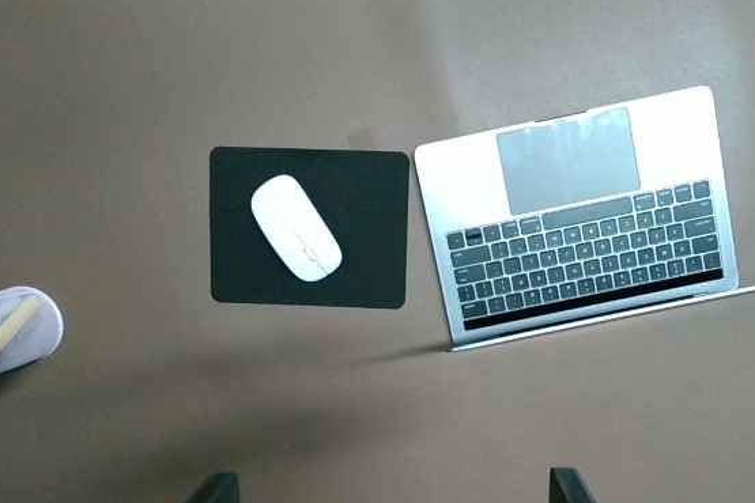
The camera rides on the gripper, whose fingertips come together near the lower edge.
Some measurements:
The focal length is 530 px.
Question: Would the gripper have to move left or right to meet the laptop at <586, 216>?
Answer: Right

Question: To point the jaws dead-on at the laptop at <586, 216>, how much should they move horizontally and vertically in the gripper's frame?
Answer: Right: 16.9 centimeters; up: 9.7 centimeters

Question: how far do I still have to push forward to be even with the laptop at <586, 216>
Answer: 38.0 centimeters

